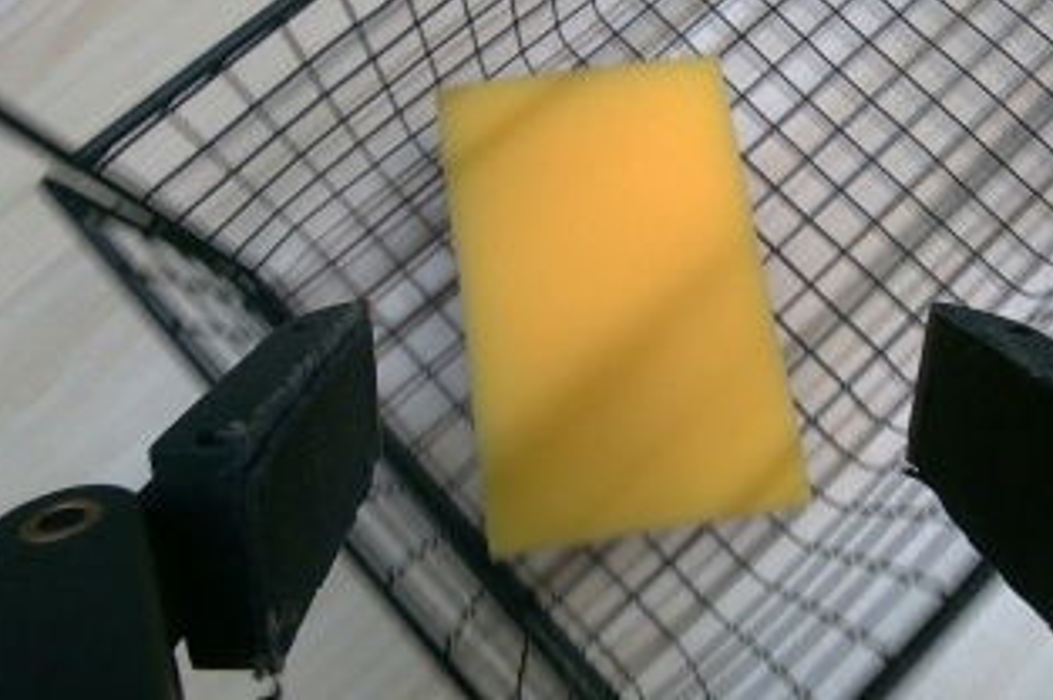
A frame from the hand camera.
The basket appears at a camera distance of 0.21 m.
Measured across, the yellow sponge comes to 0.07 m.
